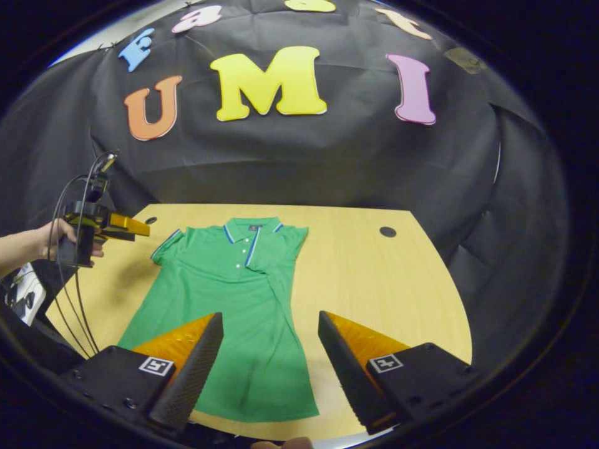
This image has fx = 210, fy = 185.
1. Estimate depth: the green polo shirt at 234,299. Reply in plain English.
In this image, the depth of the green polo shirt at 234,299 is roughly 13.9 in.
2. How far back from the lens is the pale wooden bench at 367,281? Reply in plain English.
The distance from the camera to the pale wooden bench at 367,281 is 15.9 in.
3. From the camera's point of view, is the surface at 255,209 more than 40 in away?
No
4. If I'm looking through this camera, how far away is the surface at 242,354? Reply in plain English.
The camera sees the surface at 242,354 at a depth of 10.0 in.
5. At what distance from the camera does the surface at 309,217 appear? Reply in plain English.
Looking through the camera, the surface at 309,217 is about 25.2 in away.
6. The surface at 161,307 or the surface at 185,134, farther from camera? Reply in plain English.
In this photo, of the surface at 161,307 and the surface at 185,134, the more distant one is the surface at 185,134.
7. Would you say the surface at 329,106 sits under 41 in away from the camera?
Yes
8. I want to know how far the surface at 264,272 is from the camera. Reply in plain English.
The scene depth at the surface at 264,272 is 16.4 in.
